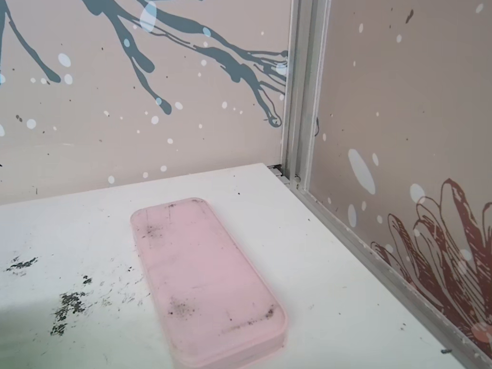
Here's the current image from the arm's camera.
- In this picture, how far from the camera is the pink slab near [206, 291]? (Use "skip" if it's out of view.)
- 0.256 m.
